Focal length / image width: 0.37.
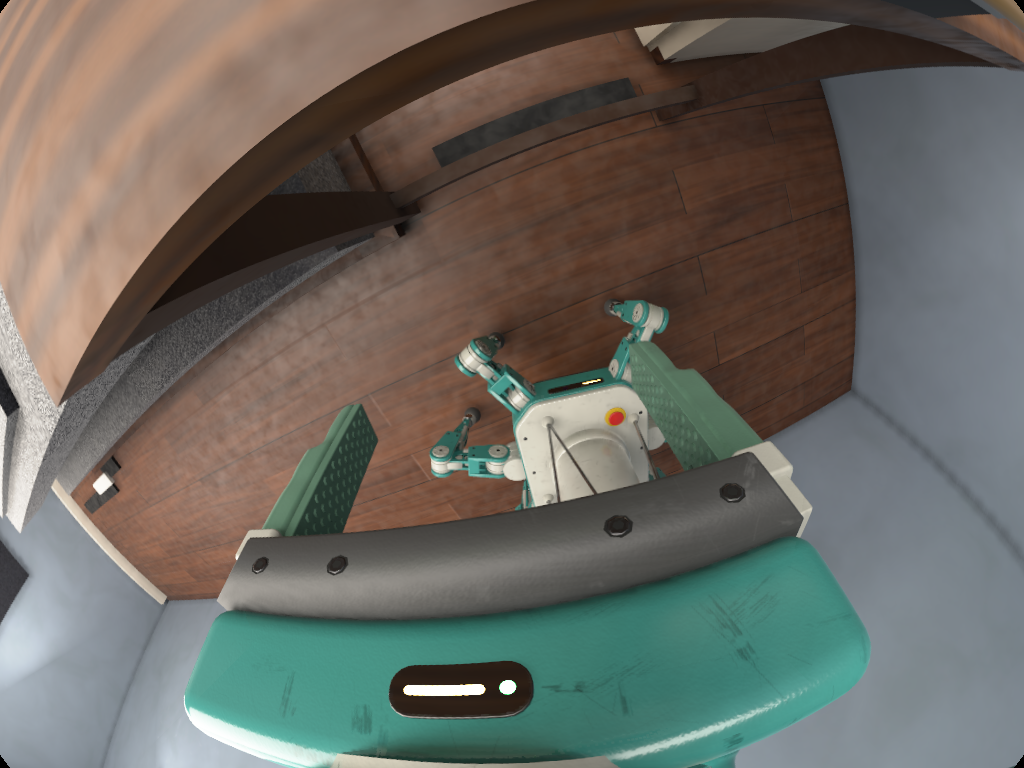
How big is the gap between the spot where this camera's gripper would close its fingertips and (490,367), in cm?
61.3

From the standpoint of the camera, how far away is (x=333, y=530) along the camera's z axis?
10.7cm

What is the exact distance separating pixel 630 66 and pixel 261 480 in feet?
5.777

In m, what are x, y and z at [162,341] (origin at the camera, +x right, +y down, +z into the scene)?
(-0.813, -0.099, 0.619)

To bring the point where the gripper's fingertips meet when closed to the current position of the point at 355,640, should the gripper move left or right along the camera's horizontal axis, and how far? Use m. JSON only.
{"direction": "left", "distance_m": 0.017}

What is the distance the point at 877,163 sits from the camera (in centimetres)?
60.2

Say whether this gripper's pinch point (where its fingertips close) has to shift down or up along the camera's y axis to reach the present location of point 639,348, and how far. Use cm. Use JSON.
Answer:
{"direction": "up", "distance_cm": 1.8}

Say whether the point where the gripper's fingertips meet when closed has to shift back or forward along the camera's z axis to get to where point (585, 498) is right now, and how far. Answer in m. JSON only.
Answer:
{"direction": "back", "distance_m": 0.089}

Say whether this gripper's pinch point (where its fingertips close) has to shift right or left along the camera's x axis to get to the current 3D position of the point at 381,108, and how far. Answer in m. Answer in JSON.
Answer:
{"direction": "left", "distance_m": 0.031}

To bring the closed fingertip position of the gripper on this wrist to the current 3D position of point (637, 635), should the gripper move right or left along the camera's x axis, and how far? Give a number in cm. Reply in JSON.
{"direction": "right", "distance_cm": 2.2}

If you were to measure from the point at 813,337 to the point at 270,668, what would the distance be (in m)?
1.492

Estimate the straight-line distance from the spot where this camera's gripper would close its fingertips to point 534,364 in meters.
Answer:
0.887

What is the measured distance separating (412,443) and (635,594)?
1.151 m

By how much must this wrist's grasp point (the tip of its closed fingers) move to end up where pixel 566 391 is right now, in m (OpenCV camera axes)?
(0.119, 0.011, 0.629)

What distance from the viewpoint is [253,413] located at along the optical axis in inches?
41.75

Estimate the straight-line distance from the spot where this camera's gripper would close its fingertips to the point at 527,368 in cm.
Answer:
88.9

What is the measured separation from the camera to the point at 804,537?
2.794ft

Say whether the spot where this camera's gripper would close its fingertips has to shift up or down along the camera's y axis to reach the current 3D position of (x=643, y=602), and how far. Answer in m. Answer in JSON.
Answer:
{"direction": "down", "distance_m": 0.025}

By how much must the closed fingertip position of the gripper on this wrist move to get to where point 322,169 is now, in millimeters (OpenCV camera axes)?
(-370, -431, 457)

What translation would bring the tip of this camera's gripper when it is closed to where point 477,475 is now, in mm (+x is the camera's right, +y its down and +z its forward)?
(-75, 213, 733)
